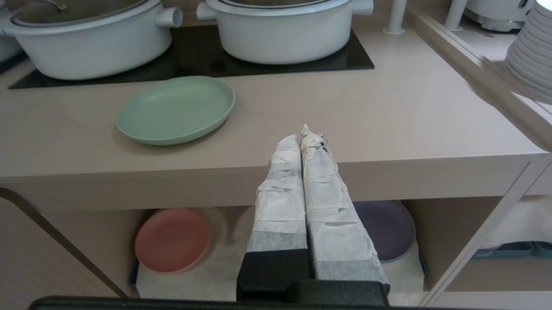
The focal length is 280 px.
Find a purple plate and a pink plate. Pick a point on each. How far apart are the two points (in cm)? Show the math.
Purple plate: pixel (385, 228), depth ≈ 71.4 cm
Pink plate: pixel (172, 240), depth ≈ 74.6 cm
Offset across the image ≈ 56.8 cm
Depth offset = 74.6 − 71.4 = 3.2 cm
Distance = √(offset across the image² + depth offset²) = √(56.8² + 3.2²) = 56.9 cm
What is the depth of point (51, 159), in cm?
39.7
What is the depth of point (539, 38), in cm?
39.7
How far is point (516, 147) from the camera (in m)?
0.36
